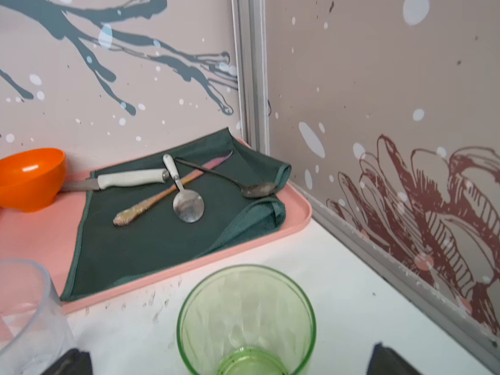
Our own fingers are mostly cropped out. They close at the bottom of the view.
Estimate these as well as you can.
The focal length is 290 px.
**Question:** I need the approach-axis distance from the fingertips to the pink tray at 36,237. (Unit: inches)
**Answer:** 9.3 inches

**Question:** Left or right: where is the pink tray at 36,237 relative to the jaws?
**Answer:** left

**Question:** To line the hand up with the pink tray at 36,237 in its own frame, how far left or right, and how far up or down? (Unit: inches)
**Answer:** 9.4 inches to the left, 4.6 inches down

